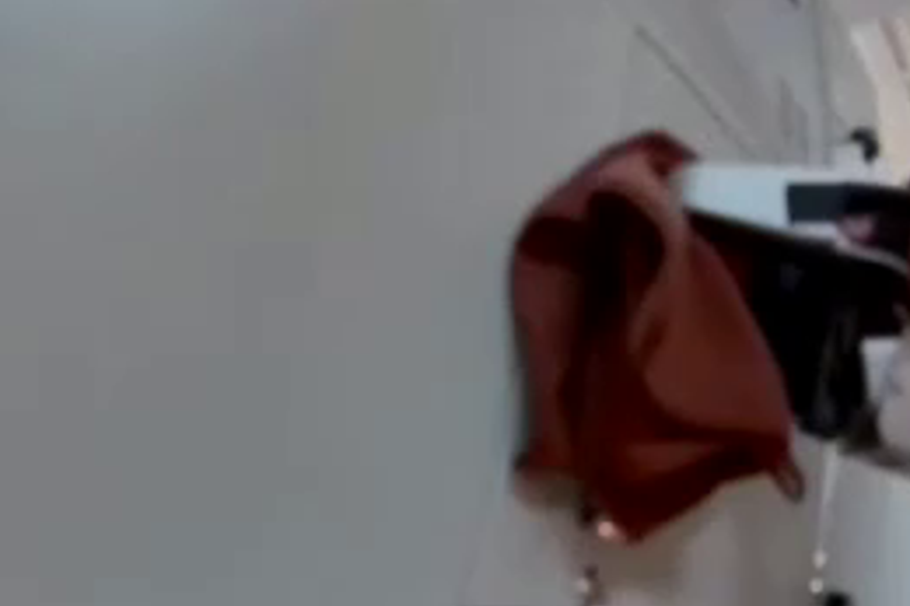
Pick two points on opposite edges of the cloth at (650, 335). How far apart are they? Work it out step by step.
True span: about 7.8 cm
Edges: (522, 379), (748, 303)
Span in pixels = sqrt((748 - 522)^2 + (379 - 303)^2) = 238 px
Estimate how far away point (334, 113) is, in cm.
14.5
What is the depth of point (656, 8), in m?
0.266
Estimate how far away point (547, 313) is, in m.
0.176
